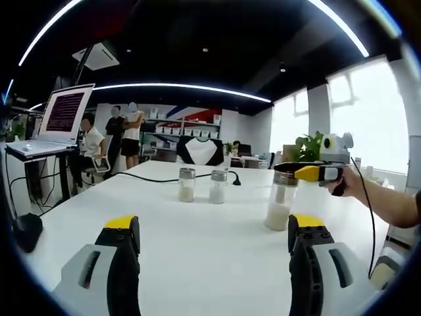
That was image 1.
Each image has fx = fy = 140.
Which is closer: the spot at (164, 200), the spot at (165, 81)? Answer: the spot at (164, 200)
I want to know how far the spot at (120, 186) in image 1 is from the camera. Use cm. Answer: 37 cm from the camera.
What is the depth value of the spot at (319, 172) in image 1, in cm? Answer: About 19 cm.
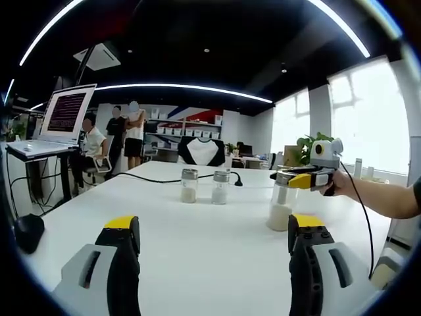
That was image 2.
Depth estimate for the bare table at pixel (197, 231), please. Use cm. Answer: That's 23 cm.
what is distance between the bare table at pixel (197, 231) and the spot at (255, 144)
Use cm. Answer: Somewhere around 510 cm.
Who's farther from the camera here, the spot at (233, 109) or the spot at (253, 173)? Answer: The spot at (233, 109) is further.
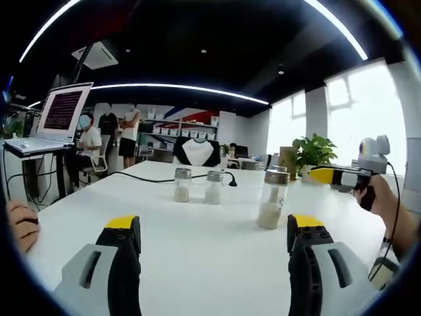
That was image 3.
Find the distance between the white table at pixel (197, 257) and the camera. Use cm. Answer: It's roughly 16 cm from the lens.
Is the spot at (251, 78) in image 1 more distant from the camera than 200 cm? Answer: yes
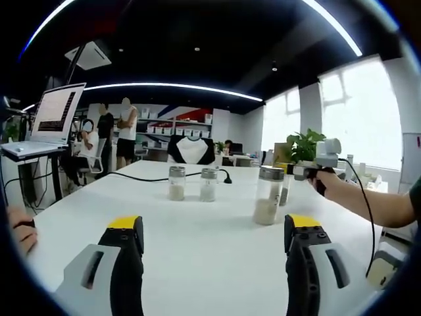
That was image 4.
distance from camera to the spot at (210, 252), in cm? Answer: About 17 cm from the camera.
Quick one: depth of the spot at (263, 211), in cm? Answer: Roughly 25 cm from the viewpoint.
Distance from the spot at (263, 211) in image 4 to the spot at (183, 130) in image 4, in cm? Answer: Just about 496 cm.
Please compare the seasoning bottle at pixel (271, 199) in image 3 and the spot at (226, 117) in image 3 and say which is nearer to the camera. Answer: That's the seasoning bottle at pixel (271, 199) in image 3.
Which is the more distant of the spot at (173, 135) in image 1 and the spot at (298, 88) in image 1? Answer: The spot at (173, 135) in image 1 is the more distant one.
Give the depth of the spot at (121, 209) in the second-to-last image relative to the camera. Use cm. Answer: That's 24 cm.
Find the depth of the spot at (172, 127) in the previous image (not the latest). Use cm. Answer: The camera is 489 cm from the spot at (172, 127) in the previous image (not the latest).
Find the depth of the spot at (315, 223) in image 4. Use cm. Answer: Its depth is about 8 cm.
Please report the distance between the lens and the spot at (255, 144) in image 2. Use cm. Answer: Close to 505 cm.
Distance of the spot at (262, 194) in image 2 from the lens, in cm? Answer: Close to 50 cm.
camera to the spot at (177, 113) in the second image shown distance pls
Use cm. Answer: Approximately 491 cm.
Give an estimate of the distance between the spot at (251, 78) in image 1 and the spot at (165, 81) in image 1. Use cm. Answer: The distance is about 229 cm.
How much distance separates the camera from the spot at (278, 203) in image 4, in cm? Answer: 25 cm or so.
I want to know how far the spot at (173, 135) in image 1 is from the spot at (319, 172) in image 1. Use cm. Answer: They're about 510 cm apart.
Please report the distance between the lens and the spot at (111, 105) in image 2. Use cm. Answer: Somewhere near 417 cm.
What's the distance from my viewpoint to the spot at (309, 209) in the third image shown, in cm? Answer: 35 cm, roughly.
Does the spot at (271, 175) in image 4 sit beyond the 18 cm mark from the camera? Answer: yes
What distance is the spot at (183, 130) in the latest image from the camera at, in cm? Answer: The camera is 493 cm from the spot at (183, 130) in the latest image.
